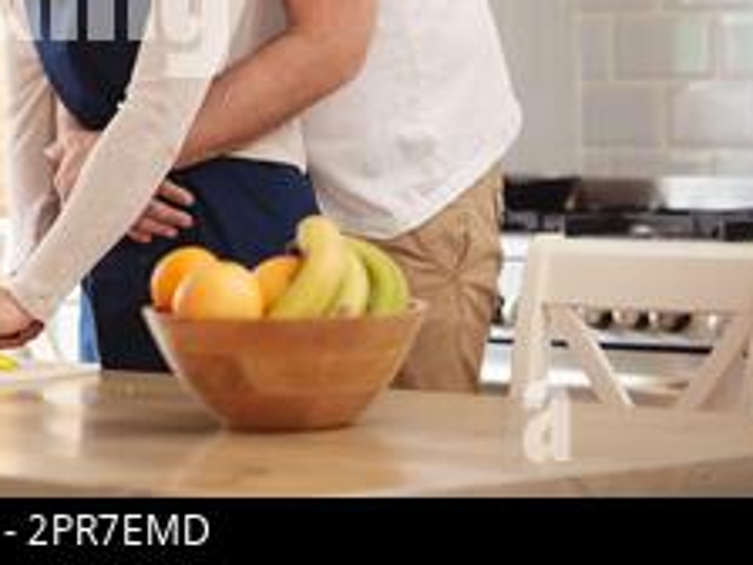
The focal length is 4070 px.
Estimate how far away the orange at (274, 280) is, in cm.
354.0
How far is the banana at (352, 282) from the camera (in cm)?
351.4
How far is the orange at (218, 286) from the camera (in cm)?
349.6
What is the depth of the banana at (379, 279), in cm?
355.8
